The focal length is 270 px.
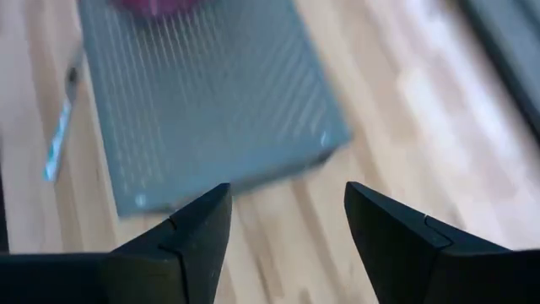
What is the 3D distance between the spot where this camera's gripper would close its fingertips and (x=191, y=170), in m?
0.159

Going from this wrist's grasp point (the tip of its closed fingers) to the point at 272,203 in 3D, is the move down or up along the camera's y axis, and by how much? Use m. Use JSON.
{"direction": "down", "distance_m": 0.052}

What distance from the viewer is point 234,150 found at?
24.9 centimetres

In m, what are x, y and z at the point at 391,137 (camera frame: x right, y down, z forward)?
(0.172, -0.018, 0.386)

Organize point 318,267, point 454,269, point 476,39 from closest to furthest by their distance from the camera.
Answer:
1. point 454,269
2. point 318,267
3. point 476,39

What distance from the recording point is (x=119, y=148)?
0.254 metres

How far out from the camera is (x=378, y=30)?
1.396 feet

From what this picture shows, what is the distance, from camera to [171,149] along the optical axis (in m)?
0.252

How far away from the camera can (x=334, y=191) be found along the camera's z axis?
14.64 inches

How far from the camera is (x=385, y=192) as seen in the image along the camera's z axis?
1.208ft

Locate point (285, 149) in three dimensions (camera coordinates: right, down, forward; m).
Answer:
(0.015, -0.001, 0.248)

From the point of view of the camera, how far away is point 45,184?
1.258ft

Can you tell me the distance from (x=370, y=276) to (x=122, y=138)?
0.802 ft

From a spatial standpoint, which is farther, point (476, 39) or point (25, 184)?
point (476, 39)

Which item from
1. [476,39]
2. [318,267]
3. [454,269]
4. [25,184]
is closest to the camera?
[454,269]

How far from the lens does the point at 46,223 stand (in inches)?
14.56

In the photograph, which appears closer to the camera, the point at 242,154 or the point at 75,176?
the point at 242,154

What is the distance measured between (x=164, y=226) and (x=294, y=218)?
0.309 metres

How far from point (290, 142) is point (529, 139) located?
0.364m

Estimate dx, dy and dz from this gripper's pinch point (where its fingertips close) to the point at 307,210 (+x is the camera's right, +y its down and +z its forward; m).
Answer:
(0.042, 0.062, 0.258)

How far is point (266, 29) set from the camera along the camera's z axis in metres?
0.276

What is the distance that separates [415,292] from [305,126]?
0.639 feet

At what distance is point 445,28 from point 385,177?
0.259m

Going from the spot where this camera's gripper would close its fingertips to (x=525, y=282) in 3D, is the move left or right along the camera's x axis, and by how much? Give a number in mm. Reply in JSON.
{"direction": "right", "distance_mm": 28}

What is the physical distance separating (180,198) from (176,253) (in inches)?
7.56

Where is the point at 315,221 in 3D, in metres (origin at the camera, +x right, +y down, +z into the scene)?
(0.063, 0.094, 0.363)
